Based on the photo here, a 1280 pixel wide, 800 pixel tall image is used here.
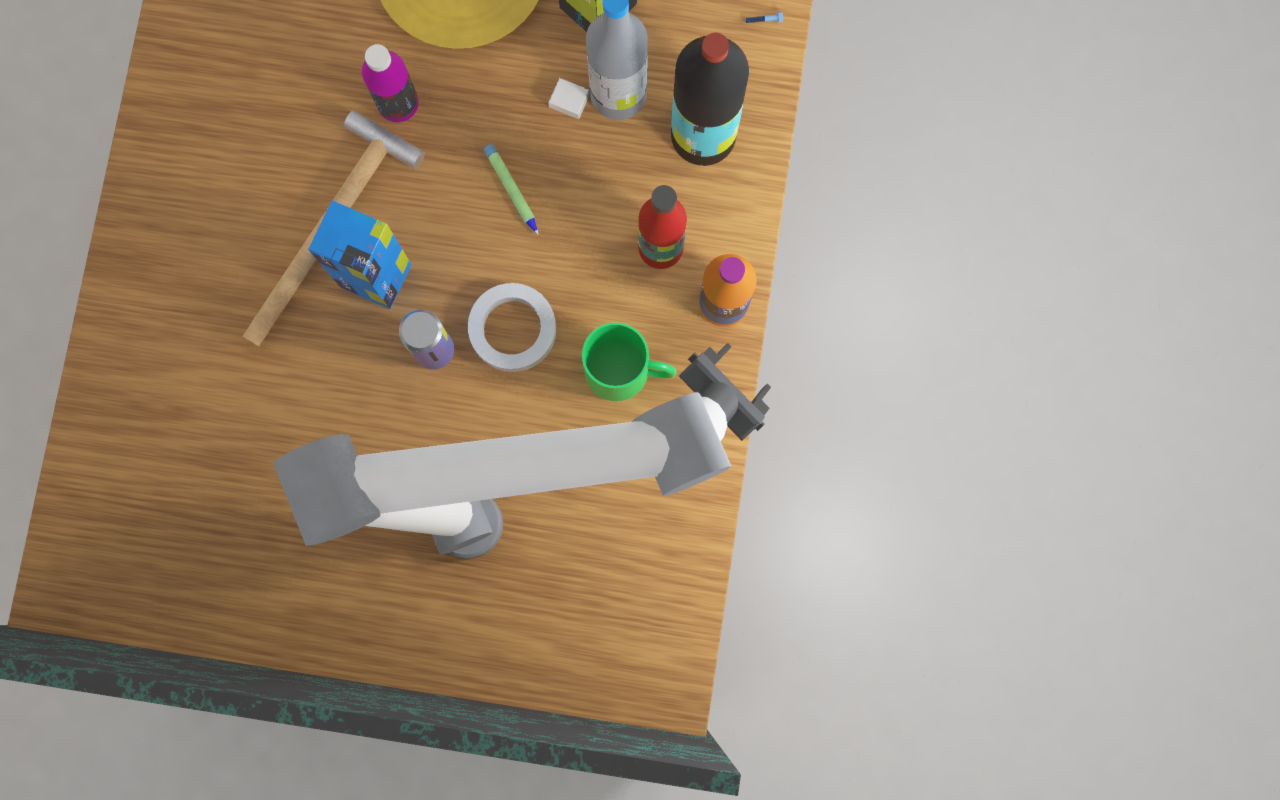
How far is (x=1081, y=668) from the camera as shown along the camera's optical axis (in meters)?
2.60

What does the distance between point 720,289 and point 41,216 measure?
147.3 centimetres

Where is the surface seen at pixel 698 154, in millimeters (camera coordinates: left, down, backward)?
(-76, -321, -1978)

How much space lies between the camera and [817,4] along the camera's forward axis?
2.78 m

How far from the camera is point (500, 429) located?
6.458ft

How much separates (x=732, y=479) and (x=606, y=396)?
19.5 cm

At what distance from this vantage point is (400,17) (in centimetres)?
203.9

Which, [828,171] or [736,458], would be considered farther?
[828,171]

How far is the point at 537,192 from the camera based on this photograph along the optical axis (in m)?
2.02

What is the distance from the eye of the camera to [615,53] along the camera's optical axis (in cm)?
182.7

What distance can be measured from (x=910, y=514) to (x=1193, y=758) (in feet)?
2.06

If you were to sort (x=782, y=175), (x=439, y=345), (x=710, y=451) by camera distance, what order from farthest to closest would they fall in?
(x=782, y=175) > (x=439, y=345) > (x=710, y=451)

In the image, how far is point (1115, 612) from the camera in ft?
8.58

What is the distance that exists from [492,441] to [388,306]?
0.71 meters

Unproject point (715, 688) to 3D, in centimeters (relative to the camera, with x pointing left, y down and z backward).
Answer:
(-12.9, 49.4, -259.3)

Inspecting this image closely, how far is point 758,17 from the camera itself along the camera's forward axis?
6.714ft

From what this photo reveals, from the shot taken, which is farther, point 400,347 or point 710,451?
point 400,347

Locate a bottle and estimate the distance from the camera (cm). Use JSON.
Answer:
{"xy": [727, 290], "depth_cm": 184.2}
